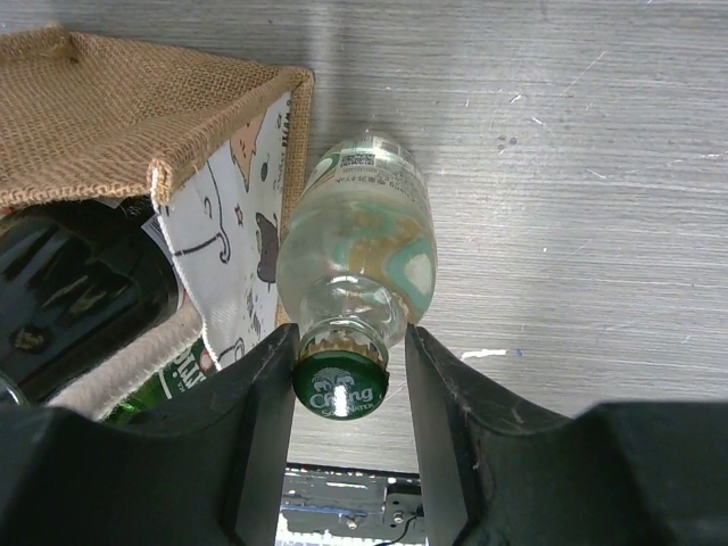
Can you tell how far the green cap at (341, 386) is from the camera in cm? Digits only. -> 12.4
Determine whether the surface at (544, 218) is positioned at a distance of less than 20 centimetres from the camera. -> No.
Which lies at the greater depth: the surface at (579, 410) or the surface at (84, 57)? -> surface at (579, 410)
The surface at (365, 133) or the surface at (400, 396), farther from camera? -> surface at (400, 396)
Compute the depth of the surface at (88, 79) in camera coordinates. [cm] Digits only. -> 21.7
Report the depth value at the surface at (710, 341). [cm] Digits only. -> 31.2
